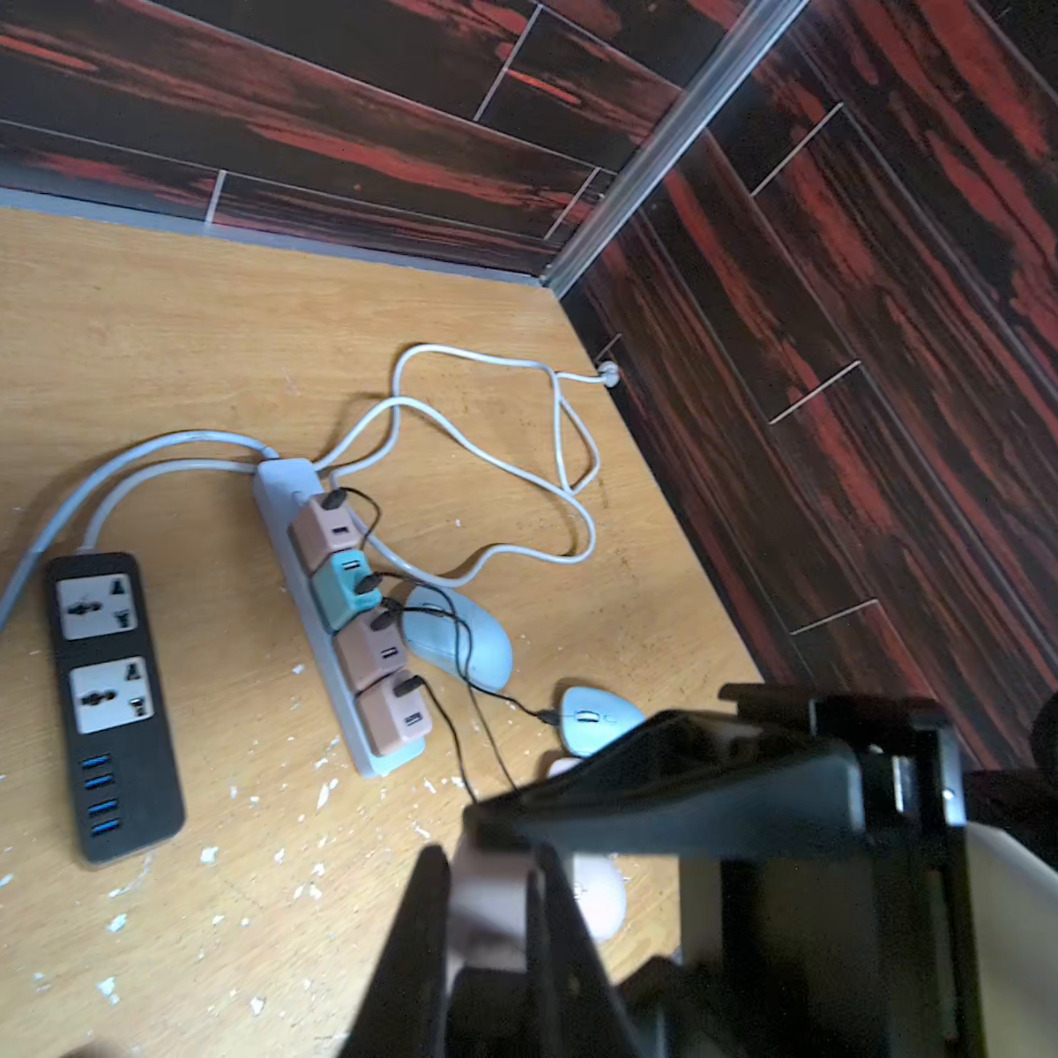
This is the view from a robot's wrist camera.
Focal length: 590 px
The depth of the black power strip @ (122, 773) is 312 millimetres.
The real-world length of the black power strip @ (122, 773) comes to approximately 156 millimetres.
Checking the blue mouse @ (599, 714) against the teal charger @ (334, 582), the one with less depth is the teal charger.
